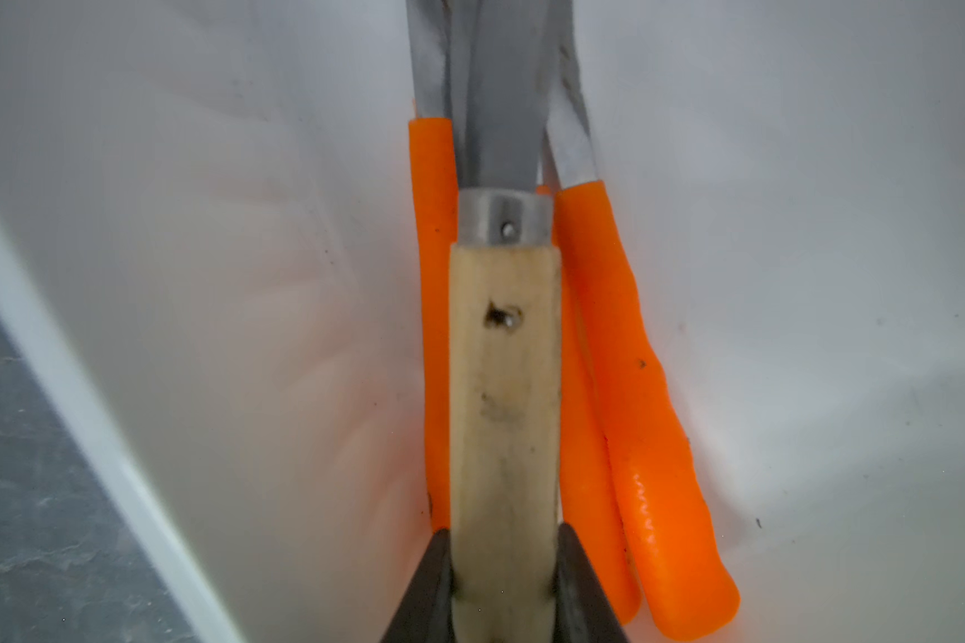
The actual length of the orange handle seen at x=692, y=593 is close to 5.7 in.
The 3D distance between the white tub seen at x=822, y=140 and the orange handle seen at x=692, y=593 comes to 5.7 in.
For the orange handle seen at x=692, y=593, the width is 0.9 in.
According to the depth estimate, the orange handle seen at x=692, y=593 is 5.0 in from the camera.
